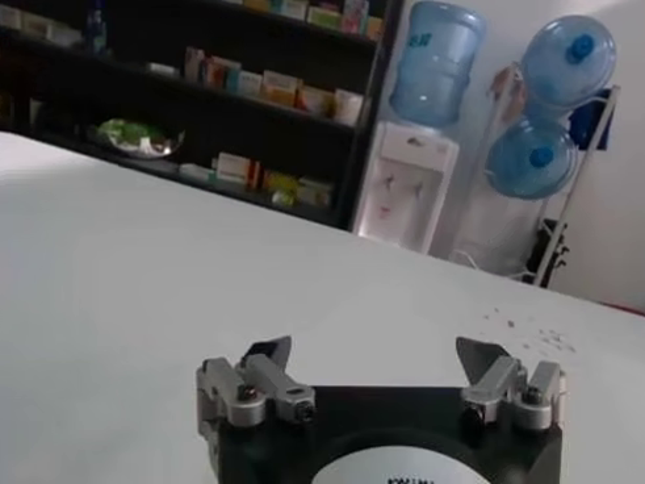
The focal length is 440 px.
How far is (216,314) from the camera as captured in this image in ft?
1.332

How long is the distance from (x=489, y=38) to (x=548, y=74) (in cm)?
44.1

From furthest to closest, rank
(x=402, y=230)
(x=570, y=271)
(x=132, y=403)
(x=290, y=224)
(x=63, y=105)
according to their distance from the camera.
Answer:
(x=63, y=105), (x=570, y=271), (x=402, y=230), (x=290, y=224), (x=132, y=403)

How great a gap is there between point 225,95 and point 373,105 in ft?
1.896

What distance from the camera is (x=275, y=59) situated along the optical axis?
6.017 feet

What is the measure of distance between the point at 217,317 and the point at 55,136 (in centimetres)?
194.4

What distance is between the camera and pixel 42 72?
2090 millimetres

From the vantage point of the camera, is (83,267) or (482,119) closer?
(83,267)

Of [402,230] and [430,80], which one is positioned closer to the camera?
[430,80]

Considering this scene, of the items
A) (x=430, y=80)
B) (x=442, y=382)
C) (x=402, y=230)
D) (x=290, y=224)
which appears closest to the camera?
(x=442, y=382)

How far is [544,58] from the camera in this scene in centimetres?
127.5

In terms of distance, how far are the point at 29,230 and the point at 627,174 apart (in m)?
1.936

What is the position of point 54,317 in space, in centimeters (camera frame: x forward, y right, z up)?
(36.0, -21.3, -6.0)

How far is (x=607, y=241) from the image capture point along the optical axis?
5.716ft

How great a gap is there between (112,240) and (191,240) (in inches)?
3.31

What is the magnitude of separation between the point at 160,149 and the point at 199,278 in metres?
1.631

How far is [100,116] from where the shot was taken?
2.098 metres

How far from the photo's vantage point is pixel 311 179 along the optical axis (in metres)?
1.891

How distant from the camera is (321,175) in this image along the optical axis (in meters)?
1.903

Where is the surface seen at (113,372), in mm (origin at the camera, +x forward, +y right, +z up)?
(316, -147, -92)

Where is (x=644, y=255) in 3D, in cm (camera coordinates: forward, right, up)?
(172.2, 135.5, -5.8)

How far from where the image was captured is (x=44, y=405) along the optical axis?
281 mm
